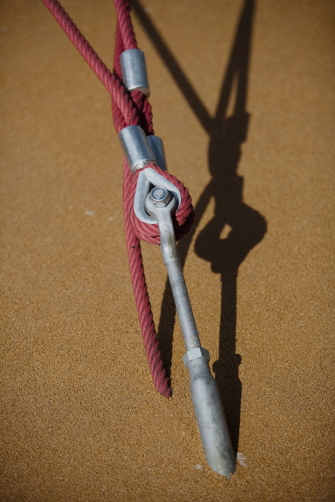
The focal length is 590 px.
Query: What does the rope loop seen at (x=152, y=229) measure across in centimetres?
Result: 7.7 centimeters
